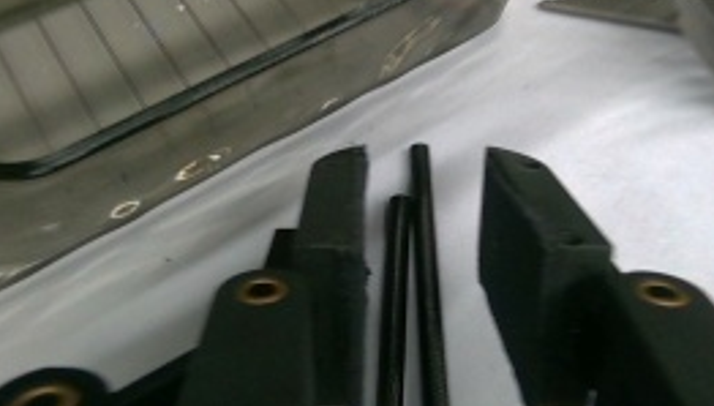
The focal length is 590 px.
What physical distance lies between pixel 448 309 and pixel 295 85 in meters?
0.054

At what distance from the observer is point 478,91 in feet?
0.466

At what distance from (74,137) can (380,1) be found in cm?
7.3

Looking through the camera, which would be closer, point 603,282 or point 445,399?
point 603,282

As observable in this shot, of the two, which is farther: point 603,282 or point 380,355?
point 380,355

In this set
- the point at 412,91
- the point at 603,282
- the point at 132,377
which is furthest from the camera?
the point at 412,91

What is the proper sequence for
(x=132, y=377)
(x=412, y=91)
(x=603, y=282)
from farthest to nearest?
(x=412, y=91) > (x=132, y=377) > (x=603, y=282)

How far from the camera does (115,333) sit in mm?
115

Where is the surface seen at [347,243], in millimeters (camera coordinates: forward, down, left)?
(76, 5, 1)

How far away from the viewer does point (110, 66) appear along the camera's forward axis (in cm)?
13.7

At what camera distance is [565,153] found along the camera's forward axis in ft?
0.451

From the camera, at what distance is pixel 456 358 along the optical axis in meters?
0.118

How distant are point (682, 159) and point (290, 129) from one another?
9.4cm

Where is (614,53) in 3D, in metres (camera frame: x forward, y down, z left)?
(0.150, -0.039, -0.067)

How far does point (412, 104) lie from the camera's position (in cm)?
14.0

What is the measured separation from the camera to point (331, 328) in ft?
0.257

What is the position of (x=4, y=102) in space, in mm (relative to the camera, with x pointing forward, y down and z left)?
(132, -23, 78)

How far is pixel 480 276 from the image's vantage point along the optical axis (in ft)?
0.392

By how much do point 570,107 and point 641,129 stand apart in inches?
0.71

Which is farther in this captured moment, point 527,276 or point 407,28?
point 407,28

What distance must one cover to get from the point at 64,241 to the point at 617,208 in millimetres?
116

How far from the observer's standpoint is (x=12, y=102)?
13.2 centimetres

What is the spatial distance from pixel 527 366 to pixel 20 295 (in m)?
0.095
